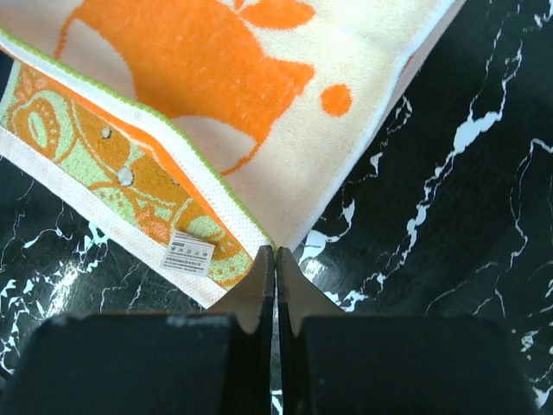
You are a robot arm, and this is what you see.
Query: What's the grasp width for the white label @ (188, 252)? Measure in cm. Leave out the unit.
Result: 3.0
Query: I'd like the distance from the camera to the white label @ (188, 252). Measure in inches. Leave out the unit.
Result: 8.7
